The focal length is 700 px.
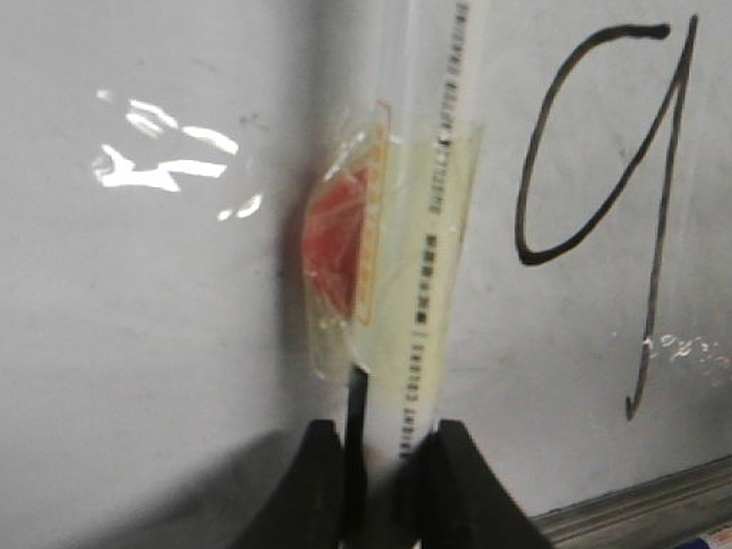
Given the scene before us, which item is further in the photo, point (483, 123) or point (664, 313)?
point (664, 313)

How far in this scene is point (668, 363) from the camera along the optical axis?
0.648 feet

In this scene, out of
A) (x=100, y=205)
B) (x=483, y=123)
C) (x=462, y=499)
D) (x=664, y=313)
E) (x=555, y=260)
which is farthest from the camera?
(x=664, y=313)

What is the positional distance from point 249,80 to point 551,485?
0.421 feet

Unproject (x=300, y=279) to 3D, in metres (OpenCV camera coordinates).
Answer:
(-0.012, 0.001, 0.131)

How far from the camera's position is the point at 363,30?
12.6 centimetres

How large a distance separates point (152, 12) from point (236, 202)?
32 millimetres

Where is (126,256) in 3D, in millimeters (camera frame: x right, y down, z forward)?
(-38, -3, 115)

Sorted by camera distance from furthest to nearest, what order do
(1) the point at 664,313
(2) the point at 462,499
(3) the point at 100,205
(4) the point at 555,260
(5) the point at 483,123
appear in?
(1) the point at 664,313, (4) the point at 555,260, (5) the point at 483,123, (3) the point at 100,205, (2) the point at 462,499

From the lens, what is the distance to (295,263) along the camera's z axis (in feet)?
0.427

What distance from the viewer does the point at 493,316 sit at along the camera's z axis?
0.159m

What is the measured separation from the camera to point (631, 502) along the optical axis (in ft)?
0.658

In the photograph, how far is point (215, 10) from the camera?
0.370 ft

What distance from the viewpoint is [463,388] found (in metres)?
0.160

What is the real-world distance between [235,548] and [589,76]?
4.96 inches

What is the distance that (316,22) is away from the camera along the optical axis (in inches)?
4.80

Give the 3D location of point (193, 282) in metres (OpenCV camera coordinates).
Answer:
(-0.029, 0.001, 0.122)

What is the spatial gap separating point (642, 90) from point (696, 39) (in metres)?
0.022

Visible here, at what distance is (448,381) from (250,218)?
61 mm

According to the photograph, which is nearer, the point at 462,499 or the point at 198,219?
the point at 462,499

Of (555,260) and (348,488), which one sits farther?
(555,260)

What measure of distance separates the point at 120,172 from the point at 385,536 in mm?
71

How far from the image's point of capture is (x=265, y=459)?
137mm
